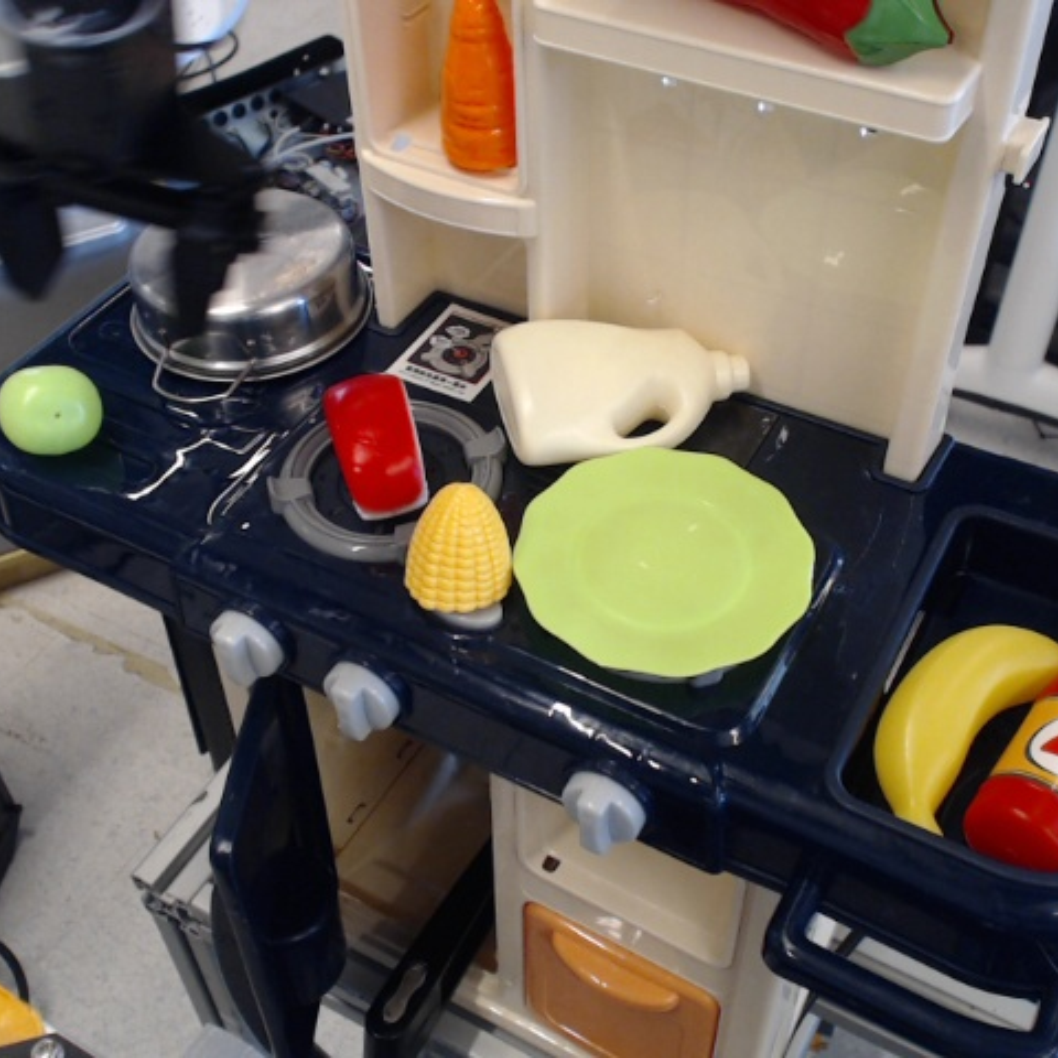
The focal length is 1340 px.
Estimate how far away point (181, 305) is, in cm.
42.4
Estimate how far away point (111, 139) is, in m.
0.377
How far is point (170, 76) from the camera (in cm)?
39.4
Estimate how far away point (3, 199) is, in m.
0.399
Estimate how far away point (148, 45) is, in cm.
37.1
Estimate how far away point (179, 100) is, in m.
0.403
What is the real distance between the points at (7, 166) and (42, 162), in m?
0.010
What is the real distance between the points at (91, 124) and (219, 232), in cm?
4.5
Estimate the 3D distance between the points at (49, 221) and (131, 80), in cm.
8.8
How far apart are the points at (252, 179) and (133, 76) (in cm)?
4.2
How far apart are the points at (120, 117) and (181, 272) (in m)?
0.054
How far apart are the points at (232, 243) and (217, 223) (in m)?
0.013
